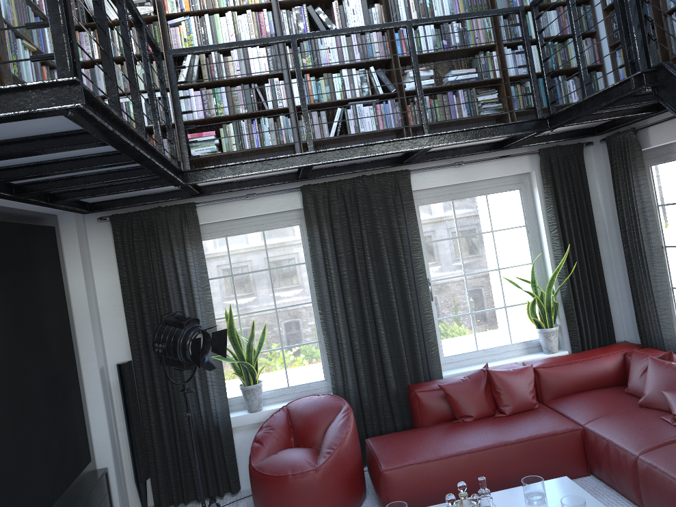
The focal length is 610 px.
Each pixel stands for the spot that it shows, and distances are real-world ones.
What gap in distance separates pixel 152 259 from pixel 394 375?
7.21 feet

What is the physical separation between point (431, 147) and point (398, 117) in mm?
740

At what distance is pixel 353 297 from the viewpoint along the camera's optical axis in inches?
199

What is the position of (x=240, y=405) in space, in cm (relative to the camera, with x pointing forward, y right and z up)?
(518, -82, -128)

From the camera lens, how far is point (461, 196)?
5361mm

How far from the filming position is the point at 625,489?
3.78 meters

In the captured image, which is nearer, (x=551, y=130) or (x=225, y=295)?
(x=551, y=130)

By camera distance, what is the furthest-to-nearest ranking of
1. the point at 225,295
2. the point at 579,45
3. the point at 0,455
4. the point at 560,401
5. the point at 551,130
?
the point at 225,295
the point at 560,401
the point at 551,130
the point at 579,45
the point at 0,455

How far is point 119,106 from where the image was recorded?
250cm

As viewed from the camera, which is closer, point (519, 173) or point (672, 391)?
point (672, 391)

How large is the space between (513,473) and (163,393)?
2709 mm

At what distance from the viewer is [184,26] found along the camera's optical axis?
4.73 meters

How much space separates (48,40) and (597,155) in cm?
446

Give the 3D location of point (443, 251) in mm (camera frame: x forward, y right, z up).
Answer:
(5375, 940, 22)

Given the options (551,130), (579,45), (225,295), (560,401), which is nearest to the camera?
(579,45)

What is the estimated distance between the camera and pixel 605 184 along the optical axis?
538 centimetres

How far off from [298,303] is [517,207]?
7.03 ft

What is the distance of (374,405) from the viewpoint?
508cm

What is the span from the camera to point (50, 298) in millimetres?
4253

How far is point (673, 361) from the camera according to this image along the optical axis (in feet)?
14.2

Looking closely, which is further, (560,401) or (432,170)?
(432,170)

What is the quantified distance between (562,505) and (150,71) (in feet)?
10.7

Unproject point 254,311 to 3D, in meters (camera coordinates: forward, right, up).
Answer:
(5.18, -0.71, -0.50)
